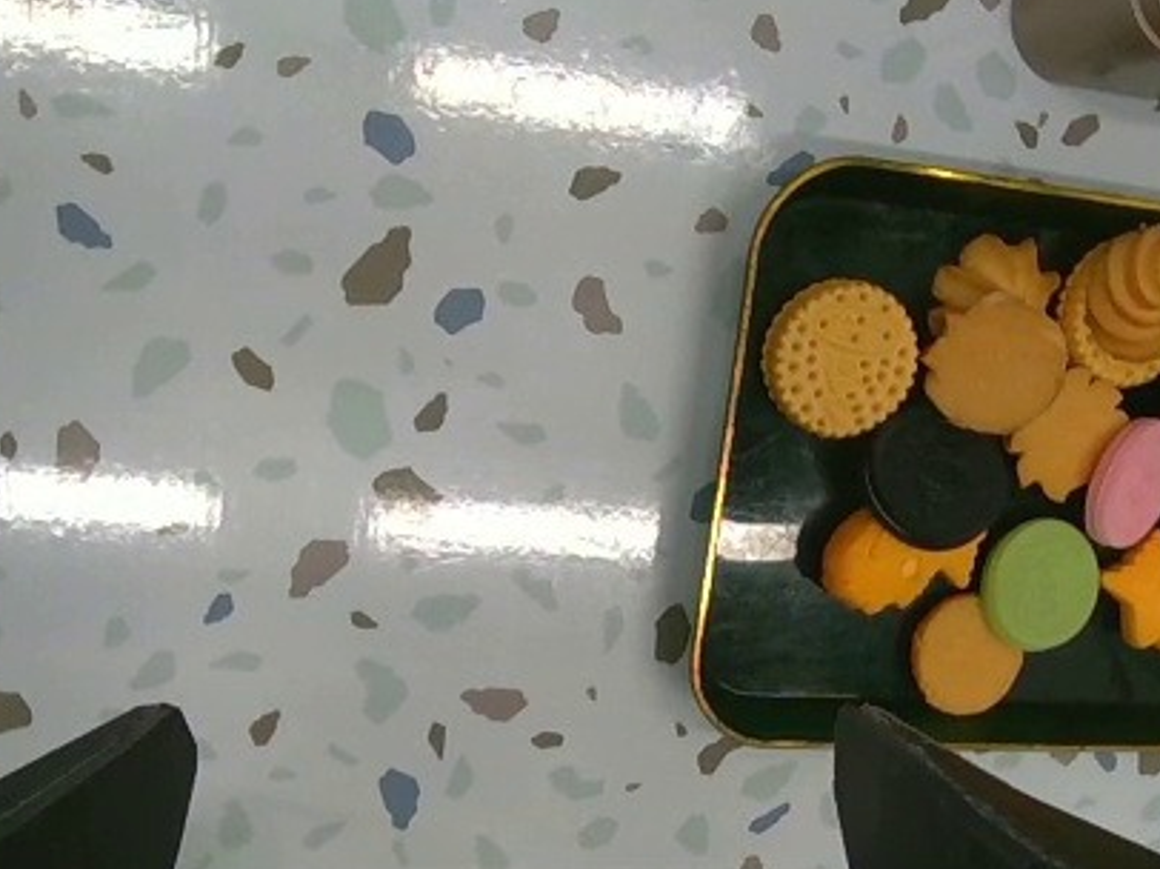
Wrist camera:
**Question:** Suppose a robot drags the dark round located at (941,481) a little to the left. Relative to the image, is that toward the centre or away from the centre? Format: JSON
**Answer:** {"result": "toward the centre"}

**Question:** Tapping the orange cookie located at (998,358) on its left edge sends it which way, toward the centre or away from the centre of the image? Format: JSON
**Answer:** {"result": "away from the centre"}

